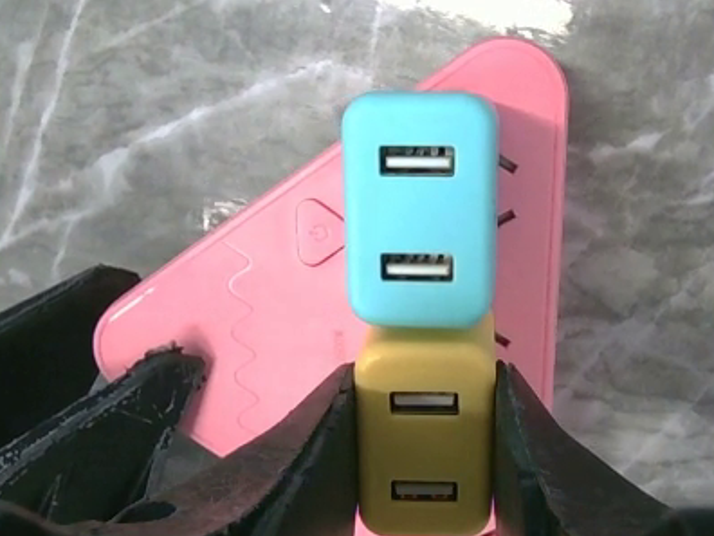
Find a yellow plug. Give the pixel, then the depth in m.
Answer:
(424,453), 0.126 m

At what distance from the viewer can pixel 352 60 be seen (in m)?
0.20

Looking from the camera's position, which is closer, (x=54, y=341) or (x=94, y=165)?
(x=54, y=341)

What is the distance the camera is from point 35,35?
234mm

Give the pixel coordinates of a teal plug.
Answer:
(419,210)

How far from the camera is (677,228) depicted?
0.18 metres

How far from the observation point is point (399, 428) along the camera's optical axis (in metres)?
0.13

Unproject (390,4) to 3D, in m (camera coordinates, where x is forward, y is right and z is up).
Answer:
(0.191, 0.009, 0.070)

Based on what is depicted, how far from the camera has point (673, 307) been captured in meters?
0.18

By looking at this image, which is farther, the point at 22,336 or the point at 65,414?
the point at 22,336

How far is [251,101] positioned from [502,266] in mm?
93

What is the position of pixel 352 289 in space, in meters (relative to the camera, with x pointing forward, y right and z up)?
(0.125, -0.001, -0.004)

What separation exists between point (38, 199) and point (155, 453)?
0.357ft

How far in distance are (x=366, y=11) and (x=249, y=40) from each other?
3.6 centimetres

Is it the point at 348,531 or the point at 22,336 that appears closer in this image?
the point at 348,531

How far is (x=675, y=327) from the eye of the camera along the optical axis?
18.2cm

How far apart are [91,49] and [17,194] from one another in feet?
0.19

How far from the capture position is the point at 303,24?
7.93 inches

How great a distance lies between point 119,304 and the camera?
0.18m
